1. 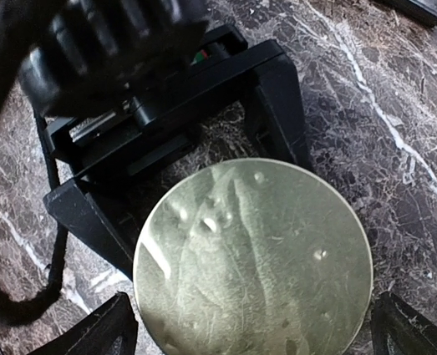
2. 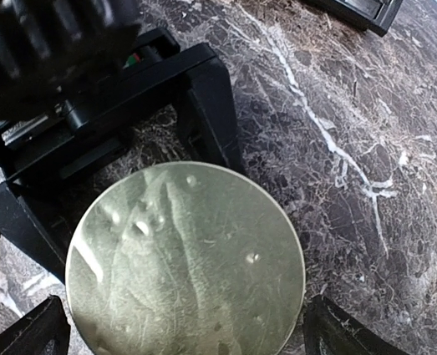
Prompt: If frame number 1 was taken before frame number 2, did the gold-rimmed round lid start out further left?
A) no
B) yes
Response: A) no

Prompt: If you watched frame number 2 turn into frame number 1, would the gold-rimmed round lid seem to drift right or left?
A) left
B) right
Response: B) right

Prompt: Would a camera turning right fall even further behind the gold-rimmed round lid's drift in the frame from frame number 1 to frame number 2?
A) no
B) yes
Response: B) yes

